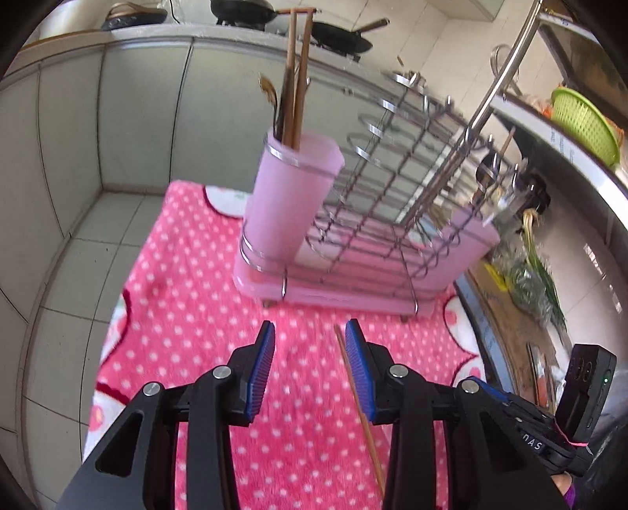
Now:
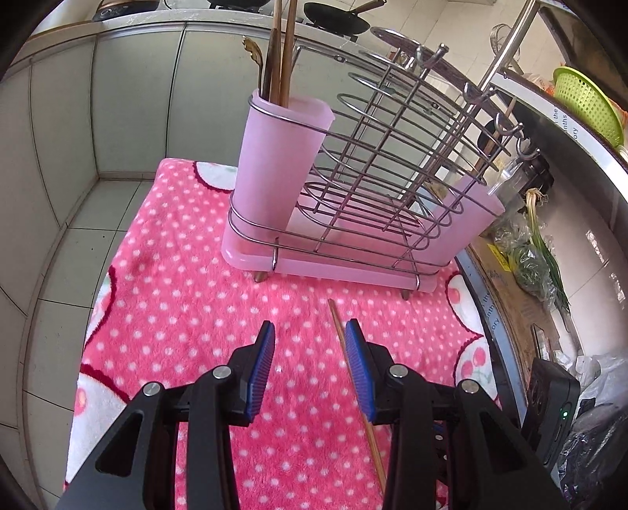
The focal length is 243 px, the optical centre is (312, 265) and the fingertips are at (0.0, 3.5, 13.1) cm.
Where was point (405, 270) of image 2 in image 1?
[404, 296]
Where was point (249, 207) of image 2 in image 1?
[261, 241]
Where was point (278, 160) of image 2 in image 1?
[291, 200]
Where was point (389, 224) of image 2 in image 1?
[390, 253]
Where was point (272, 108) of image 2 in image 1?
[286, 152]
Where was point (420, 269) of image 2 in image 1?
[419, 294]
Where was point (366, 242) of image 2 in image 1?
[368, 272]
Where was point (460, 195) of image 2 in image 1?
[457, 230]
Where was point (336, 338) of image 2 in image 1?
[340, 360]
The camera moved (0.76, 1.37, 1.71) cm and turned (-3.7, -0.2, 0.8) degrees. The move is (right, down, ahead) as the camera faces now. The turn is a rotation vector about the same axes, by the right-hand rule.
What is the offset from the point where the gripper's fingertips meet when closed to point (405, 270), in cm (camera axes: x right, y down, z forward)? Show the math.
Match in image 1: (404, 296)
Lens distortion: too large to triangulate
Depth ≈ 27.2 cm
Right of the camera ≈ 11.0 cm
Down from the camera ≈ 0.5 cm
From the fingertips = (right, down, depth) - fingertips = (11.0, 0.5, 27.2) - (0.0, 3.5, 13.1) = (11.0, -3.0, 14.1) cm
Between the fingers? no
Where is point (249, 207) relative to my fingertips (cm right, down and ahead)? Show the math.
Match in image 1: (261, 241)
Lens distortion: too large to triangulate
Depth ≈ 19.3 cm
Right of the camera ≈ -5.3 cm
Down from the camera ≈ -4.9 cm
From the fingertips = (right, down, depth) - fingertips = (-5.3, -4.9, 19.3) - (0.0, 3.5, 13.1) = (-5.3, -8.4, 6.2) cm
Between the fingers? no
